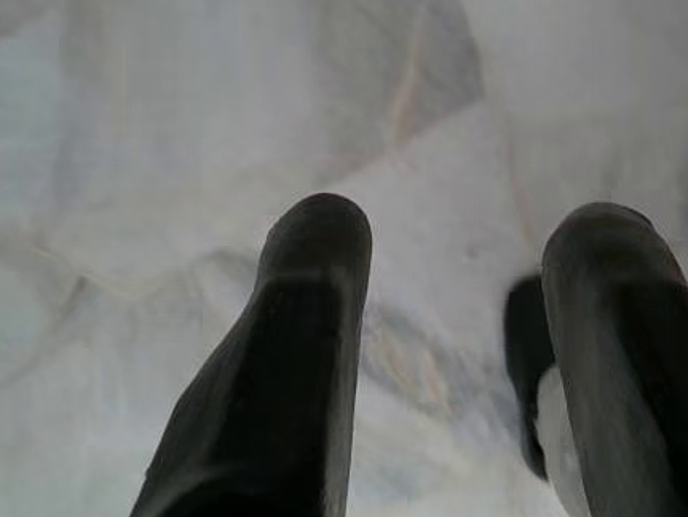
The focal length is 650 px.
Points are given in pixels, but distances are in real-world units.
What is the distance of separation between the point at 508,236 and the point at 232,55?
13.67 inches

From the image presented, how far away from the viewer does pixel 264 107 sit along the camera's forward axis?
688 mm

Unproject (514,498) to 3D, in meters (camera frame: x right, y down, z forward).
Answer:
(0.171, 0.239, 0.649)

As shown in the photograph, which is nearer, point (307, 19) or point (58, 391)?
point (307, 19)

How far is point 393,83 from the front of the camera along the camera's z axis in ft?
2.160

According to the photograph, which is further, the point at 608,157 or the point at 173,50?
the point at 173,50

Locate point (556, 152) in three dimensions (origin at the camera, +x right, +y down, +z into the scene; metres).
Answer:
(0.212, -0.105, 0.628)

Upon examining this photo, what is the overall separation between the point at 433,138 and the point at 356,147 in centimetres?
8.0

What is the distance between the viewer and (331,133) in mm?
674

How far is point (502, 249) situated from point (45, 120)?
0.514 meters

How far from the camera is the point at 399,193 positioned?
661 mm

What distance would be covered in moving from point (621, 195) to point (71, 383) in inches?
24.14

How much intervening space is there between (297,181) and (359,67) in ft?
0.440

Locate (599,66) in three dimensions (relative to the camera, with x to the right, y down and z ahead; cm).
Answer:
(25.4, -19.1, 61.6)

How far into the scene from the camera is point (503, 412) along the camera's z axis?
25.50 inches

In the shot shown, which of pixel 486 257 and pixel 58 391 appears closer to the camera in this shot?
pixel 486 257

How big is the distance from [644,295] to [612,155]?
1.980ft

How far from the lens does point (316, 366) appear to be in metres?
0.066

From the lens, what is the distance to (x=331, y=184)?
2.217ft

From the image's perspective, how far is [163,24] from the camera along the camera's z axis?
70.8 cm

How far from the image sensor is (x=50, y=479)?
75.7 centimetres

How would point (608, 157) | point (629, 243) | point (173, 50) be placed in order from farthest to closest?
point (173, 50), point (608, 157), point (629, 243)

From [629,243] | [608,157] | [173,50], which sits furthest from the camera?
[173,50]
